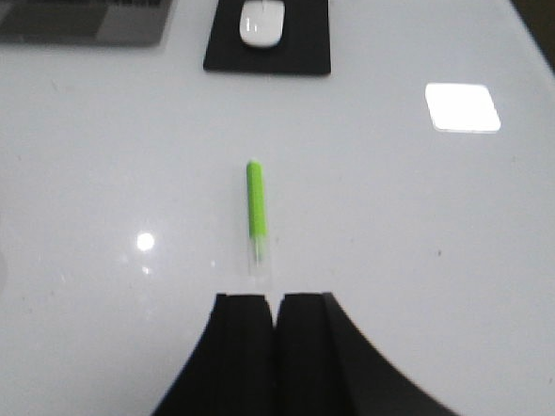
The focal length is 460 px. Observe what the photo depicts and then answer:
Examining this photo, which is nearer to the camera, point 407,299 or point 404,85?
point 407,299

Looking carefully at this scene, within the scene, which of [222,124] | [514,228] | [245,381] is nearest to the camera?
[245,381]

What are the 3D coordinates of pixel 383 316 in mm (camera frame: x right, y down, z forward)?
(91, 93, 401)

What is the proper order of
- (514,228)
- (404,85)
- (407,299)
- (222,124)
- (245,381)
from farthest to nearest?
(404,85)
(222,124)
(514,228)
(407,299)
(245,381)

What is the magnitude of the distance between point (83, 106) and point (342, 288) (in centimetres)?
36.2

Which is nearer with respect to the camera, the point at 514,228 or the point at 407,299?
the point at 407,299

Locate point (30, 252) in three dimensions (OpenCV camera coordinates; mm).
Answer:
(-225, 41, 421)

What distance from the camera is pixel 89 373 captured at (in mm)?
363

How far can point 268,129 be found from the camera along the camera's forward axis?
20.74 inches

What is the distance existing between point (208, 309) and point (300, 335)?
0.31 meters

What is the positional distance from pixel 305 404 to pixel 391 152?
0.46m

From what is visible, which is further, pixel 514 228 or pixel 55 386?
pixel 514 228

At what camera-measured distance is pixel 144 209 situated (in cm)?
45.5

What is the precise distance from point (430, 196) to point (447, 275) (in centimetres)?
9.0

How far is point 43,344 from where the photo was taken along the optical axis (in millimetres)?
374

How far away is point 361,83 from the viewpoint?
0.58m

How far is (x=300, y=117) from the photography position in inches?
21.26

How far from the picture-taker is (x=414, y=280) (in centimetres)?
42.3

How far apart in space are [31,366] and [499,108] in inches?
21.79

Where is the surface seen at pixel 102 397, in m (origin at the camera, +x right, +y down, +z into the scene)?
(-0.133, 0.144, 0.353)

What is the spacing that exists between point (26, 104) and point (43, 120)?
0.119 ft

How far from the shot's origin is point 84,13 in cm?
63.2

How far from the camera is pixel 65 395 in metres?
0.35
